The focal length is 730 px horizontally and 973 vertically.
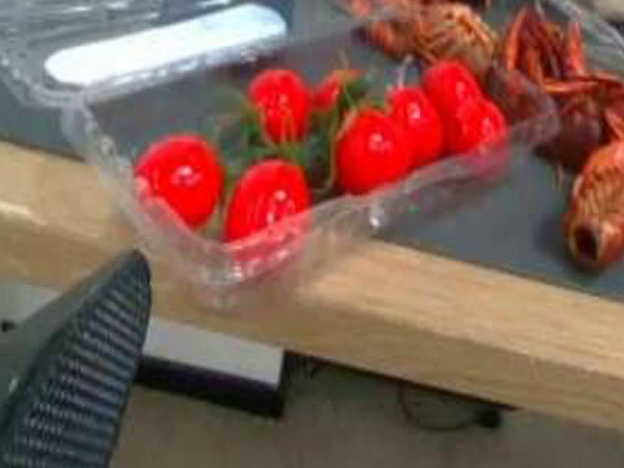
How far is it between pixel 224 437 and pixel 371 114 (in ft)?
3.084

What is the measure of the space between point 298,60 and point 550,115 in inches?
4.67

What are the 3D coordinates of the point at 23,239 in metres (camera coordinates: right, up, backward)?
(-0.099, -0.001, -0.263)

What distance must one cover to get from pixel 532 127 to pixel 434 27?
9.9cm

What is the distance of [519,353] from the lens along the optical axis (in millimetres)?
256

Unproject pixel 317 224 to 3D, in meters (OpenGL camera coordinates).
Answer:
(0.003, 0.002, -0.232)

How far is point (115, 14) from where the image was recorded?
36.7 cm

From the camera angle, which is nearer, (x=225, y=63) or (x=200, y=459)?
(x=225, y=63)

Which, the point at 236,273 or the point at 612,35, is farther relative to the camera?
the point at 612,35

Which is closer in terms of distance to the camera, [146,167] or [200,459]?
[146,167]

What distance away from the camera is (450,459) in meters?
1.208

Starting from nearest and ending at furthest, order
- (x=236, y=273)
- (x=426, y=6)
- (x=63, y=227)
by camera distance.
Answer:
(x=236, y=273) < (x=63, y=227) < (x=426, y=6)

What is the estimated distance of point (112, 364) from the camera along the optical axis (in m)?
0.108

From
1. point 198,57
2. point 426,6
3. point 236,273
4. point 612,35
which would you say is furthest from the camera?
point 612,35

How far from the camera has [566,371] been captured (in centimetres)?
25.7

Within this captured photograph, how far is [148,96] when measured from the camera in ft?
1.021

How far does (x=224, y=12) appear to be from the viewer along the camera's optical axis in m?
0.392

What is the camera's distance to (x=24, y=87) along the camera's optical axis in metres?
0.286

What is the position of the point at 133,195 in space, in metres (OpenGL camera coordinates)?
(-0.055, 0.009, -0.233)

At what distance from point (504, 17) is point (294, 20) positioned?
6.27 inches

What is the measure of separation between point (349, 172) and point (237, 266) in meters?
0.072

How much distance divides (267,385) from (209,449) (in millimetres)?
115

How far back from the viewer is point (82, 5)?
14.29 inches
